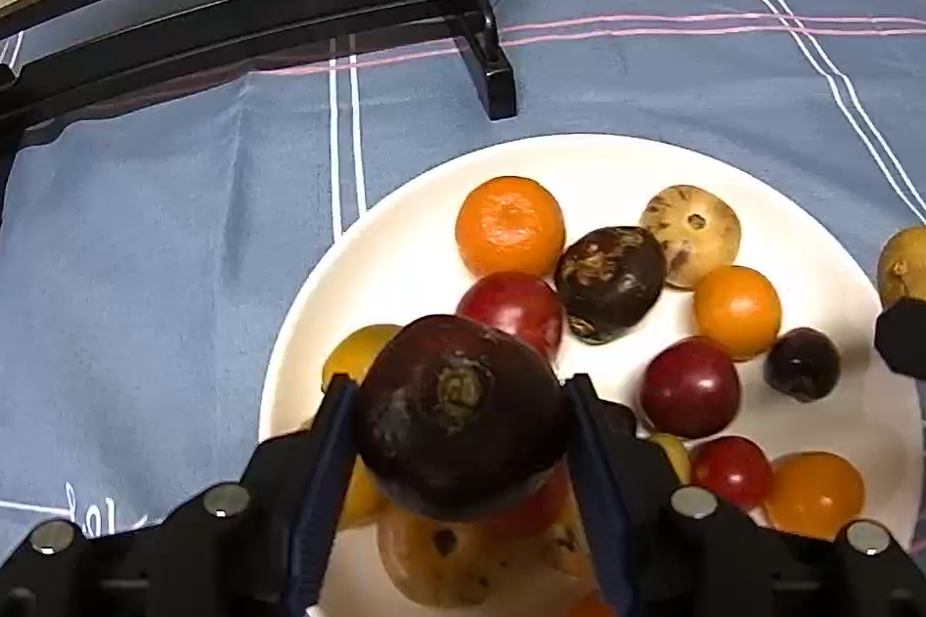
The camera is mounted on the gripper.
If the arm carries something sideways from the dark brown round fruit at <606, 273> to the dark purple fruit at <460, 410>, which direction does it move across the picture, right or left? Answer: left
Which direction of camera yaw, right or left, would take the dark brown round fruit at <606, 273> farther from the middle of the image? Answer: left
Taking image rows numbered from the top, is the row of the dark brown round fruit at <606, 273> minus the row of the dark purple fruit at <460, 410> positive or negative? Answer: negative
